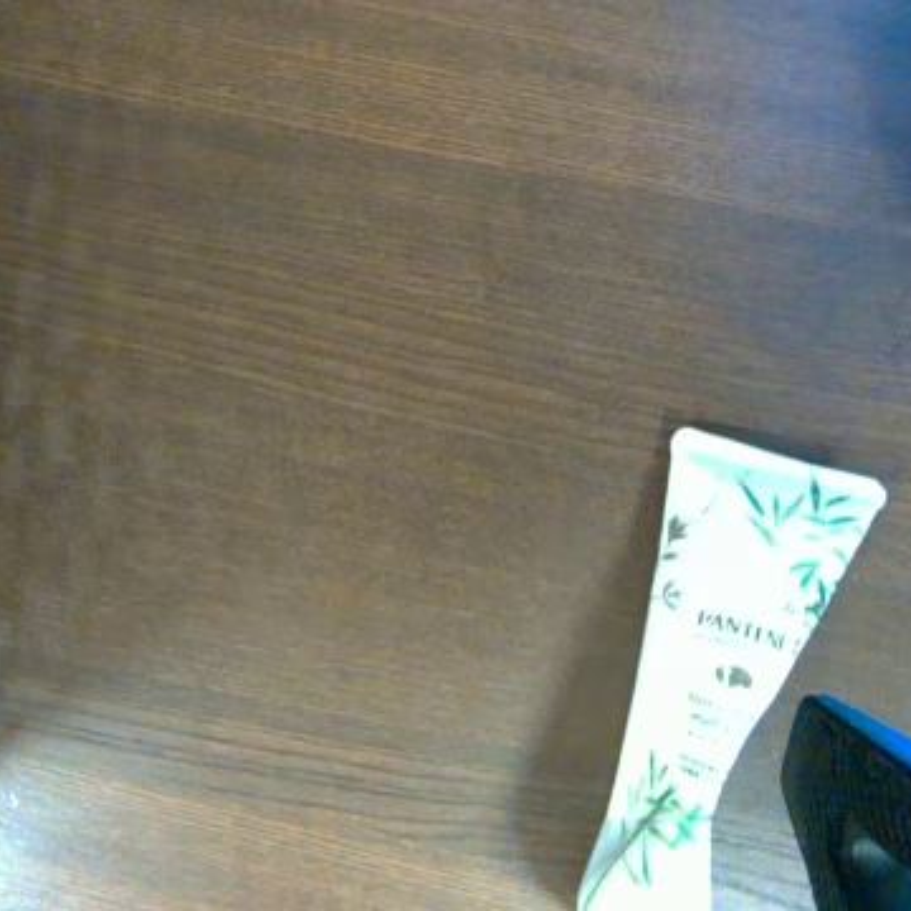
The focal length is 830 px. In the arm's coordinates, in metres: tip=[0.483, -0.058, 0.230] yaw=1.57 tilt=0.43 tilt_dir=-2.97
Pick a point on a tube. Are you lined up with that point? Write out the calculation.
Tube: pixel (770, 517)
Spot straight below the gripper: (432, 524)
Offset right in the picture ~ 0.122 m
Offset up in the picture ~ 0.007 m
Picture right, in the arm's axes = (cos(yaw), sin(yaw)) = (cos(1.57), sin(1.57)) = (0.001, 1.000)
Picture up, in the arm's axes = (-sin(yaw), cos(yaw)) = (-1.000, 0.001)
Move = offset right * picture right + offset up * picture up = 0.122 * (0.001, 1.000) + 0.007 * (-1.000, 0.001) = (-0.007, 0.122) m
New position = tip + move = (0.483, -0.058) + (-0.007, 0.122) = (0.476, 0.064) m
Distance to move = sqrt((-0.007)**2 + 0.122**2) = 0.122 m
Lined up (within 0.02 m)? 0.122 >= 0.02, so no
